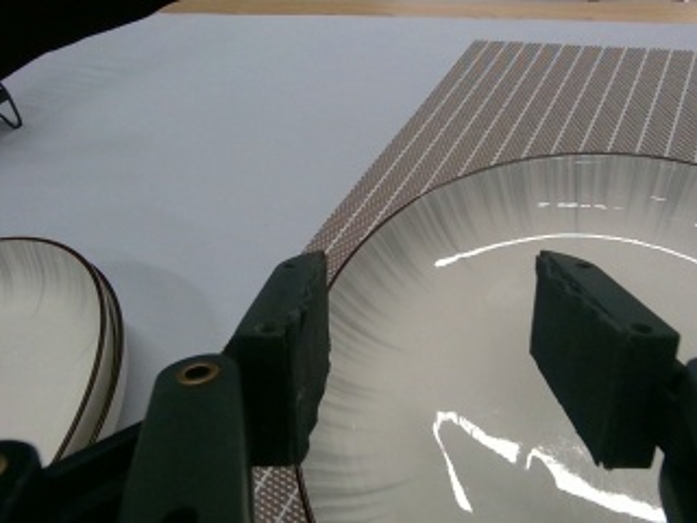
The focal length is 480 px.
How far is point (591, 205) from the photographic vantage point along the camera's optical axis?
0.179m

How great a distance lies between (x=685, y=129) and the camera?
8.65 inches

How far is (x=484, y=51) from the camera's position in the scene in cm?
31.9

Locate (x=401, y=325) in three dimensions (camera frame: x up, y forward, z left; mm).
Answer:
(-24, 176, -20)

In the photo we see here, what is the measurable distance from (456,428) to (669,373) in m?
0.094

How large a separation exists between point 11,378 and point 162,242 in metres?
0.090

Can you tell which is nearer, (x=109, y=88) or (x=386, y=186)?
(x=386, y=186)

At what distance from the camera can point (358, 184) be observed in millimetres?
255

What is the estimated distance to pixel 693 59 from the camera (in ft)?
0.835

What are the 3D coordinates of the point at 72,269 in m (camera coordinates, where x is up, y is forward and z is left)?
(-0.003, 0.209, 0.115)

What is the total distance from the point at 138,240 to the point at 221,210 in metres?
0.048

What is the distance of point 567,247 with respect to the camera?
18.2 cm

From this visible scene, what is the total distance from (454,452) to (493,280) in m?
0.068

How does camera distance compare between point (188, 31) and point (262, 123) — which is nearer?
point (262, 123)

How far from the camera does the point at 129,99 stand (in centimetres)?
40.6

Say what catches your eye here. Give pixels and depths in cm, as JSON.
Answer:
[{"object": "plate", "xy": [628, 251], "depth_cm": 17.2}]

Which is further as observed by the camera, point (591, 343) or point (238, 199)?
point (238, 199)

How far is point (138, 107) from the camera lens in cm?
39.2
